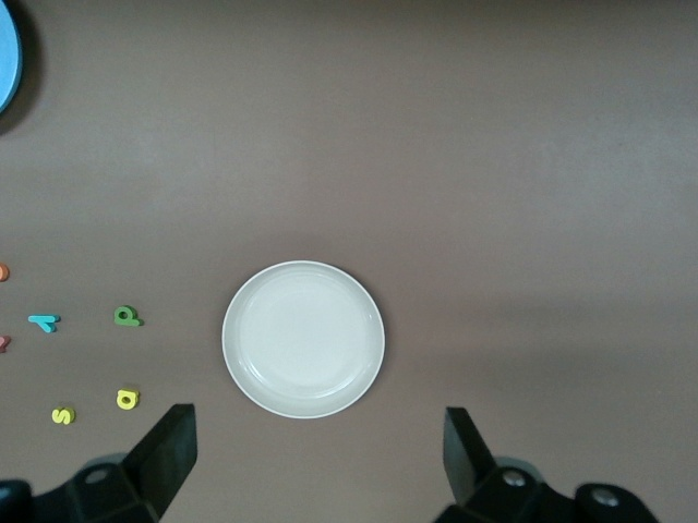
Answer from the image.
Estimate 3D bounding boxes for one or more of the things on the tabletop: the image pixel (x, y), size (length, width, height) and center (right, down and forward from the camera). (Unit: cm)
- white plate: [303, 339]; [19.4, 19.3, 1.9]; [-5.6, 9.8, 52.8] cm

